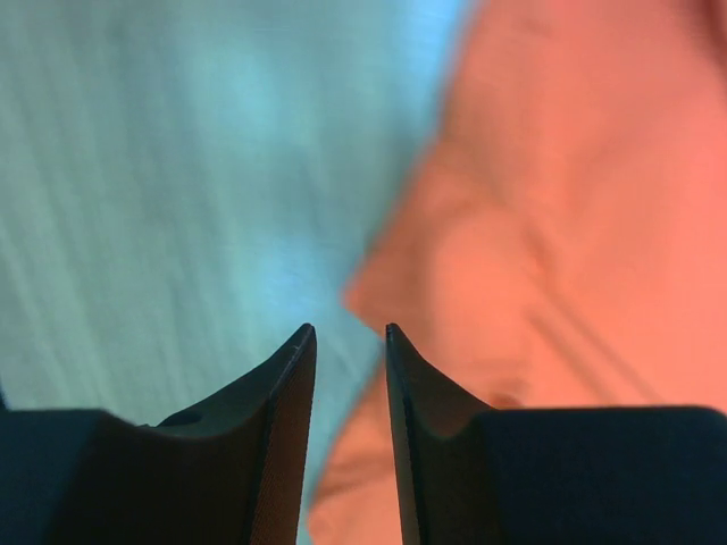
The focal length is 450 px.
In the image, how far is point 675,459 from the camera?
0.03 m

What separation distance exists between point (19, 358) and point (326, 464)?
0.17 m

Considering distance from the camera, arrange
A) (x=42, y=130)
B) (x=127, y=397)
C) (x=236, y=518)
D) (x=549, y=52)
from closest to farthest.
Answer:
1. (x=236, y=518)
2. (x=549, y=52)
3. (x=42, y=130)
4. (x=127, y=397)

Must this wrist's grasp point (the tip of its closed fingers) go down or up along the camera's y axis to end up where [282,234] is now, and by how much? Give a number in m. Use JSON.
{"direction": "up", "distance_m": 0.038}

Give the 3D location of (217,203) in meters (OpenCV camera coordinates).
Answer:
(-0.067, -0.032, 0.199)

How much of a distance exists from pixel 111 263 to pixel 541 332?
204 mm

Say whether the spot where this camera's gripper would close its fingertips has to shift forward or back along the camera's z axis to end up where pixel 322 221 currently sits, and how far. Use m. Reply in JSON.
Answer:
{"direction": "forward", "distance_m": 0.049}

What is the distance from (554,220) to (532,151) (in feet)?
0.10

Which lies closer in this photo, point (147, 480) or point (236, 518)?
point (147, 480)

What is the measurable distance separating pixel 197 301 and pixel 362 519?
5.80 inches

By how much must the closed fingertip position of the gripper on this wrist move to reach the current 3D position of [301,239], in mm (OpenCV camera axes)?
(-23, -36, 52)

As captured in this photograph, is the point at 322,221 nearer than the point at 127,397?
Yes

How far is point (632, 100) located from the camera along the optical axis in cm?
17.3

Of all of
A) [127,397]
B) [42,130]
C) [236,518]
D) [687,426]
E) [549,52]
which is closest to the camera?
[687,426]

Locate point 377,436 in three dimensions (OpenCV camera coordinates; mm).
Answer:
(6, 82, 226)

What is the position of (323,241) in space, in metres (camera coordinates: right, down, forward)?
(-0.019, -0.015, 0.200)

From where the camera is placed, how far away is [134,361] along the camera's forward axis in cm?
22.5

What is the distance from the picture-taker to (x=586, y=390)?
0.687ft

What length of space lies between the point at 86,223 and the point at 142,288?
0.04 metres

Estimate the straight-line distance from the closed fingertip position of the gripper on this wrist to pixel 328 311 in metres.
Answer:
0.06

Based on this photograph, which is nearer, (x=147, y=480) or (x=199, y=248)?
(x=147, y=480)

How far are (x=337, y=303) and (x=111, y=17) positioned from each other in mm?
152

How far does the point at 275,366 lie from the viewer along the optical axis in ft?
0.35

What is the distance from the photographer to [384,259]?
0.656 feet

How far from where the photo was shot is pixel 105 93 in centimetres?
18.9

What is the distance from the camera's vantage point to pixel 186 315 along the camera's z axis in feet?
0.71

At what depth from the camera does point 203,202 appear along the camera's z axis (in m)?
0.20
